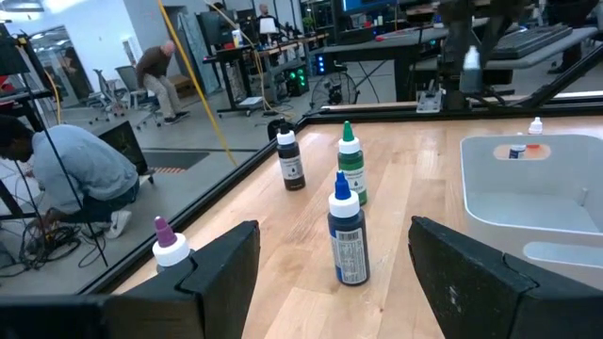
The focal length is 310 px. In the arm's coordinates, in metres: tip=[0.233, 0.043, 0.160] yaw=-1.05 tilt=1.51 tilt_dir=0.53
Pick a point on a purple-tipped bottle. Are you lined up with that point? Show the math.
Purple-tipped bottle: pixel (170, 247)
Going straight down, the gripper lands: below the image
Offset right in the image ~ -0.135 m
Offset up in the image ~ 0.113 m
Image right, in the arm's axes = (cos(yaw), sin(yaw)) = (cos(-1.05), sin(-1.05)) = (0.498, -0.867)
Image up, in the arm's axes = (-sin(yaw), cos(yaw)) = (0.867, 0.498)
Move = offset right * image right + offset up * image up = -0.135 * (0.498, -0.867) + 0.113 * (0.867, 0.498) = (0.031, 0.173) m
New position = tip + move = (0.233, 0.043) + (0.031, 0.173) = (0.264, 0.216) m
Distance to move = sqrt(0.031**2 + 0.173**2) = 0.176 m
Lined up (within 0.02 m)? 0.176 >= 0.02, so no
